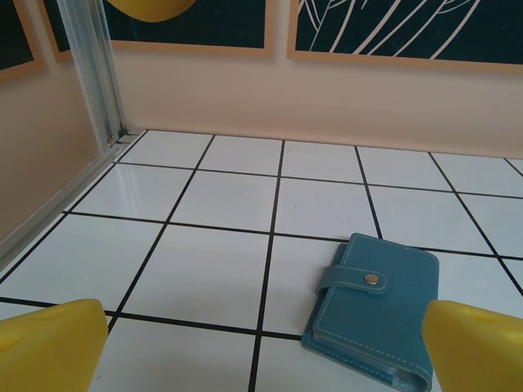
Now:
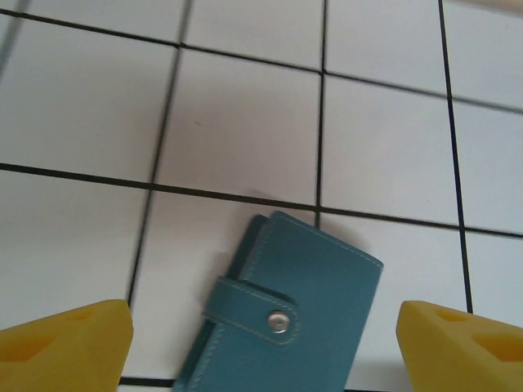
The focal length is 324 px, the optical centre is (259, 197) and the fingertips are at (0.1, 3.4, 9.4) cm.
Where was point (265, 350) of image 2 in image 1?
[367, 297]
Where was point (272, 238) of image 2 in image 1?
[355, 245]
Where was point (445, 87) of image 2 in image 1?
[450, 188]
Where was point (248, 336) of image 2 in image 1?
[353, 290]
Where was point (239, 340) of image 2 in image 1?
[347, 294]
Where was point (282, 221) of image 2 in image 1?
[359, 237]
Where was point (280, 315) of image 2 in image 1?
[373, 275]
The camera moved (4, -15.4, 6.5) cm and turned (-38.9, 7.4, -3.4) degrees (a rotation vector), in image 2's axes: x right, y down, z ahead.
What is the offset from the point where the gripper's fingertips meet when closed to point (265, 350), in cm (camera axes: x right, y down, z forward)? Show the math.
Match in image 1: (367, 297)
Lens distortion: small
With the camera's turn undone = (367, 297) rotated by (38.9, -7.4, 3.4) degrees = (323, 73)
Shift in y = 73 − 350 = -277 px
Pixels from centre = 73 − 197 = -124 px
Depth = (focal length × move down − pixels from centre × move ahead) / shift = (324 × (-15.4) − (-124) × 6.5) / (-277) = (-4989.6 − (-806)) / (-277) = -4183.6 / (-277) = 15.1 cm
Right of the camera = (x − centre x) × depth / focal length = (265 − 259) × 15.1 / 324 = 0.3 cm
Down from the camera = (y − centre y) × depth / focal length = (350 − 197) × 15.1 / 324 = 7.1 cm
Offset = (right, down, depth) − fingertips = (0.3, 7.1, 15.1) − (0.1, 3.4, 9.4) = (0.2, 3.7, 5.7) cm
If I closed now, would that point be between the fingertips? no
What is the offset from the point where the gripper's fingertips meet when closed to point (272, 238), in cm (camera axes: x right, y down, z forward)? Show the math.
Match in image 1: (355, 245)
Lens distortion: small
With the camera's turn undone = (355, 245) rotated by (38.9, -7.4, 3.4) degrees = (323, 14)
Shift in y = 14 − 238 = -224 px
Pixels from centre = 14 − 197 = -183 px
Depth = (focal length × move down − pixels from centre × move ahead) / shift = (324 × (-15.4) − (-183) × 6.5) / (-224) = (-4989.6 − (-1189.5)) / (-224) = -3800.1 / (-224) = 17.0 cm
Right of the camera = (x − centre x) × depth / focal length = (272 − 259) × 17.0 / 324 = 0.7 cm
Down from the camera = (y − centre y) × depth / focal length = (238 − 197) × 17.0 / 324 = 2.2 cm
Offset = (right, down, depth) − fingertips = (0.7, 2.2, 17.0) − (0.1, 3.4, 9.4) = (0.6, -1.2, 7.6) cm
If I closed now, would that point be between the fingertips? no
